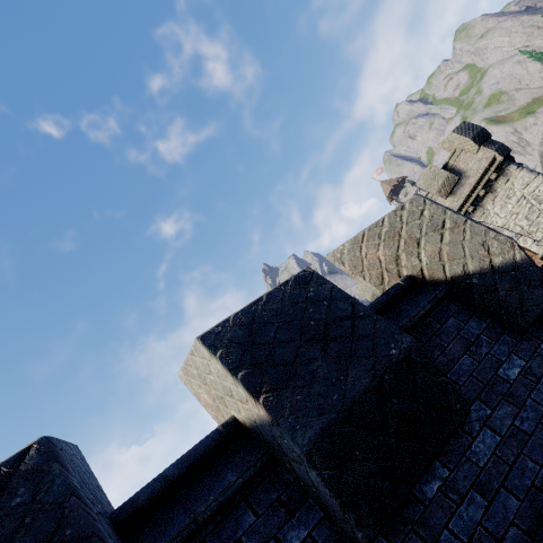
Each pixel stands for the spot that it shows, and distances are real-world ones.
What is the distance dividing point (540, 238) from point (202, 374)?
2305 cm

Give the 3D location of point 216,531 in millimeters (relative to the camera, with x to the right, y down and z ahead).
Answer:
(-374, 1754, 2257)

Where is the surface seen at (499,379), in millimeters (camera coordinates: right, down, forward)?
(2081, 1013, 3314)

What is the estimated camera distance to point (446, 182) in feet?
72.9

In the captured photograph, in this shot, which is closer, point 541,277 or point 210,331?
point 210,331

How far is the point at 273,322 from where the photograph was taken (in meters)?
2.96

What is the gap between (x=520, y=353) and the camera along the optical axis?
355 centimetres

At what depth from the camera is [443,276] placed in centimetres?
416

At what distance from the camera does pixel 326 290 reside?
327cm

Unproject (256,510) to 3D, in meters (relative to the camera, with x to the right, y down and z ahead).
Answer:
(-0.10, 1.68, 2.37)

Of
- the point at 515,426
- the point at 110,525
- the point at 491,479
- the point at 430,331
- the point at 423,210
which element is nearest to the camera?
the point at 110,525

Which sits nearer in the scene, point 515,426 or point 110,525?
point 110,525

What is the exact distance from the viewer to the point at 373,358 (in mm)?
2760

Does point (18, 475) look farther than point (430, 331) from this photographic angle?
No

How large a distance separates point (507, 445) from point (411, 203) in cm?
276

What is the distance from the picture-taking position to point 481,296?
3.94m

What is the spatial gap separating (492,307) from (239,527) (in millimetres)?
3276

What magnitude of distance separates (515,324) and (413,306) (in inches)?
39.5

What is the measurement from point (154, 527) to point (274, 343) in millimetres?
1516

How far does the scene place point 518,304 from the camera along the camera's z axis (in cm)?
378

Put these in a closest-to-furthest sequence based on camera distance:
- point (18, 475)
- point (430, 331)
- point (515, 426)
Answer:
1. point (18, 475)
2. point (515, 426)
3. point (430, 331)

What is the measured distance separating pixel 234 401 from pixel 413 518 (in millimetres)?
1504

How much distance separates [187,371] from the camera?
3383 mm
